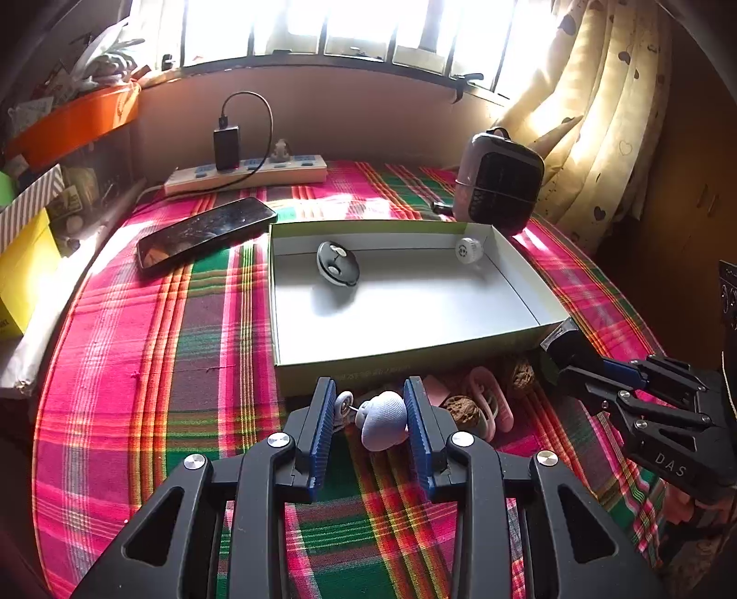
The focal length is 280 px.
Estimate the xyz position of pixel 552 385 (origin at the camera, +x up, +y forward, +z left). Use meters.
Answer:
(-0.061, 0.197, -0.153)

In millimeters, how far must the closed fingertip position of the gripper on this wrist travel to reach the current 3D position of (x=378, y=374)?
38

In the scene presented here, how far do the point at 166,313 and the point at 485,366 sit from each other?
0.837 feet

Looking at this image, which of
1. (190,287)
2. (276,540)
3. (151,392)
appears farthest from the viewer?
(190,287)

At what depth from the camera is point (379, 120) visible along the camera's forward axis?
48.6cm

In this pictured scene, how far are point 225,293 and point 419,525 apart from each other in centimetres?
21.8

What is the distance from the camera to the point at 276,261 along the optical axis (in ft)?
0.808

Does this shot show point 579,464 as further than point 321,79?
No

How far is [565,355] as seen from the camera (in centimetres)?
14.4

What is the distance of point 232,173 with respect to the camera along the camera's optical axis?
343 millimetres

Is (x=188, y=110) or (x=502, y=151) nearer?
(x=502, y=151)

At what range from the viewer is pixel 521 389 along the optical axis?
6.62 inches

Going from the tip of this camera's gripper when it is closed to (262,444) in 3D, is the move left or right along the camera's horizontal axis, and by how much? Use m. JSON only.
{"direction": "left", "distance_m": 0.031}

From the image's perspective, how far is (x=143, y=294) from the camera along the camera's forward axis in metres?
0.197

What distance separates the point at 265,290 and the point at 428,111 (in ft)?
1.771

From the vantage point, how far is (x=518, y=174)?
29.0 centimetres

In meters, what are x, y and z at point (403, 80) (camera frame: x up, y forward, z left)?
(0.474, 0.434, -0.069)

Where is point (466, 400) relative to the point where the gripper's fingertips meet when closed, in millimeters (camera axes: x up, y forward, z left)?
(-15, 21, -56)

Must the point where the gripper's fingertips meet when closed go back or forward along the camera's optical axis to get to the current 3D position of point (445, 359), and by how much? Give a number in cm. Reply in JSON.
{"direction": "forward", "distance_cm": 4.5}

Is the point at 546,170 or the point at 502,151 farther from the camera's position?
the point at 546,170

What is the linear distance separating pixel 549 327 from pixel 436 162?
0.527m

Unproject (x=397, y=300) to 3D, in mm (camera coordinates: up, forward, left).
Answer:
(10, 235, -23)

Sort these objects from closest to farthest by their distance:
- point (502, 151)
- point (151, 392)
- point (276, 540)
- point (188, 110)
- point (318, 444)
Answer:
point (276, 540)
point (318, 444)
point (151, 392)
point (502, 151)
point (188, 110)

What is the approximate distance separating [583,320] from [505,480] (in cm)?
29.8

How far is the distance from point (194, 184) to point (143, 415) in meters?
0.337

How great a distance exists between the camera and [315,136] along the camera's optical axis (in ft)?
1.572

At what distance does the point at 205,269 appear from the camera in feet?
0.755
